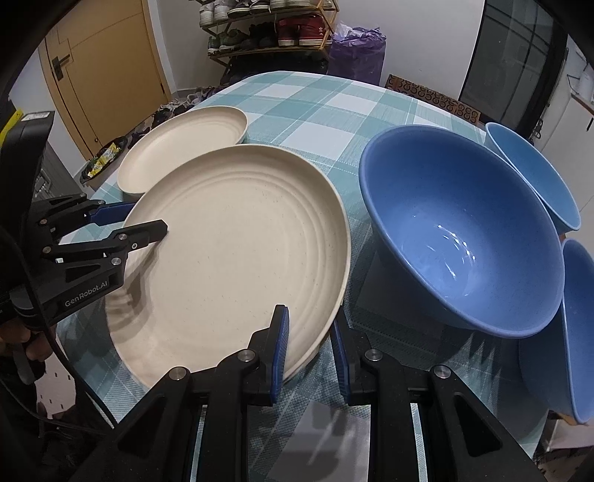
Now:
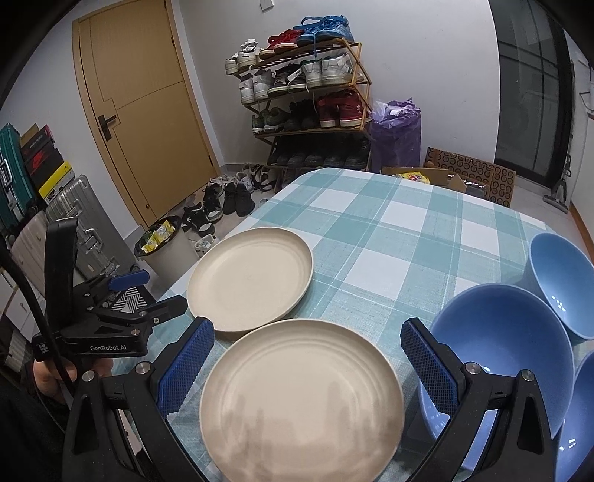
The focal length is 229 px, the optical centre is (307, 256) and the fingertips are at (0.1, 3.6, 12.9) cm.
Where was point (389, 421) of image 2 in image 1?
[330, 257]
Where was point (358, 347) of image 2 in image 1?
[286, 170]
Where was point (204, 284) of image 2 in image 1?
[137, 165]
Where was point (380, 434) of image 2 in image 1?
[319, 278]
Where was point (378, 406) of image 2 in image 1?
[314, 239]
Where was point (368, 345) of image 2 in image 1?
[297, 162]
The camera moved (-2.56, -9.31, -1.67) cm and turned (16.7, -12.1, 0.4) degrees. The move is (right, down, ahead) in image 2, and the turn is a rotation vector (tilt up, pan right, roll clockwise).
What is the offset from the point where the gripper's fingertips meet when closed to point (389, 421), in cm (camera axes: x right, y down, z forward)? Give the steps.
Same point in image 1: (330, 257)
Lens distortion: too large to triangulate
Depth by eye ≈ 15.3 cm
Right of the camera ≈ 7.3 cm
Down from the camera ≈ 14.6 cm
From the fingertips = (right, down, depth) − fingertips = (7.3, 14.6, 15.3) − (0.1, 3.6, 12.9) = (7.2, 11.0, 2.4) cm
Would the fingertips close on that exact spot? no
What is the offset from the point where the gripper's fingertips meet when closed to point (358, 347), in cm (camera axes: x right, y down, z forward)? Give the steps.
Same point in image 1: (286, 170)
Lens distortion: too large to triangulate
Depth by eye ≈ 21.4 cm
Right of the camera ≈ 5.1 cm
Down from the camera ≈ 9.2 cm
From the fingertips = (right, down, depth) − fingertips = (5.1, 9.2, 21.4) − (0.1, 3.6, 12.9) = (5.0, 5.6, 8.5) cm
Would the fingertips close on that exact spot? no
